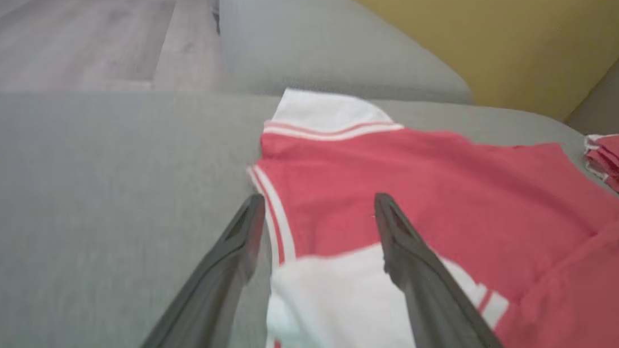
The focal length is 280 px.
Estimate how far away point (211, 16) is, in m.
1.700
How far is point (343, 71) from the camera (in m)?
0.534
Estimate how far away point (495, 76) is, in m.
0.670
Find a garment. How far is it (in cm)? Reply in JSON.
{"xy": [504, 208], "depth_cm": 23.8}
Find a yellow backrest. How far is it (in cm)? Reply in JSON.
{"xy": [529, 25], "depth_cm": 59.0}
